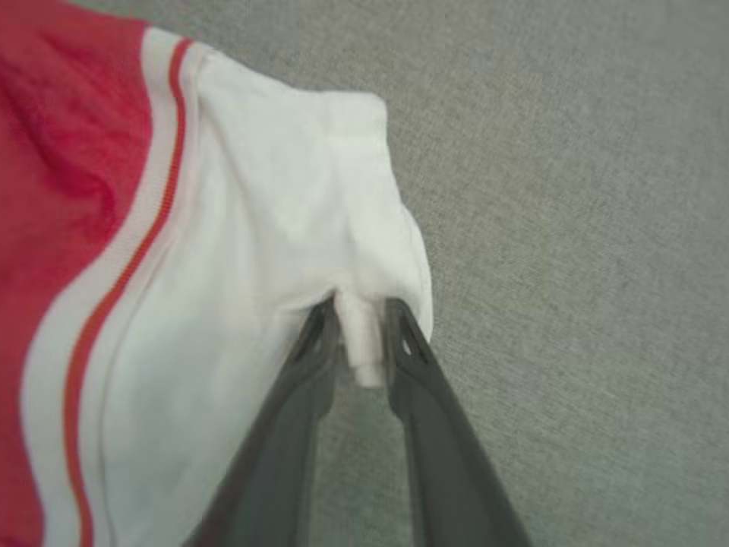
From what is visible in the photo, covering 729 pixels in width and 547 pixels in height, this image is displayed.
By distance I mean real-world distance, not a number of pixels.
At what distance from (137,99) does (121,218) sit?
0.03 metres

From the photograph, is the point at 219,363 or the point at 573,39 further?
the point at 573,39

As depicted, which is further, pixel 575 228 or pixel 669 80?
pixel 669 80

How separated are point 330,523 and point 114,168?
112mm

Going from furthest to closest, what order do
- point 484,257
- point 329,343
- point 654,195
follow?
point 654,195, point 484,257, point 329,343

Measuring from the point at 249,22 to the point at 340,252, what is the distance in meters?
0.09

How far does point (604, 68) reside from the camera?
15.5cm

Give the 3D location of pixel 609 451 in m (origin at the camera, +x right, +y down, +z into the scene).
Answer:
(0.080, 0.058, 0.124)

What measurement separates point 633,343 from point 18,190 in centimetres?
19.1

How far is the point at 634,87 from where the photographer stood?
0.516 ft

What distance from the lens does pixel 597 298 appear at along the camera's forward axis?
0.431ft

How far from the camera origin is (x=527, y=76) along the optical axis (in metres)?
0.14

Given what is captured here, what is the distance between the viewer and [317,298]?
0.10 metres

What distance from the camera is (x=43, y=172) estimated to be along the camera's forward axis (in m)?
0.09

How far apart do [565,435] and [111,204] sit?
14.9cm

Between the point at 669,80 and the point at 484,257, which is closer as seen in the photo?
the point at 484,257

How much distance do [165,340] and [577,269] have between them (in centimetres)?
13.1

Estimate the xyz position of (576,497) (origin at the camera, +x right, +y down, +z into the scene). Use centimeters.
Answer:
(6.7, 7.1, 11.9)

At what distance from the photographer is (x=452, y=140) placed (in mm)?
128

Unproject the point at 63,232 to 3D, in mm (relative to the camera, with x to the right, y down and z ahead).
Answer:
(-76, -10, 89)

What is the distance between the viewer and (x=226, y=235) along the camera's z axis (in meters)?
0.10

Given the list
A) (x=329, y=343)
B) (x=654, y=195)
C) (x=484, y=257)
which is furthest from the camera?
(x=654, y=195)

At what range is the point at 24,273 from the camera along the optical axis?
0.09 m
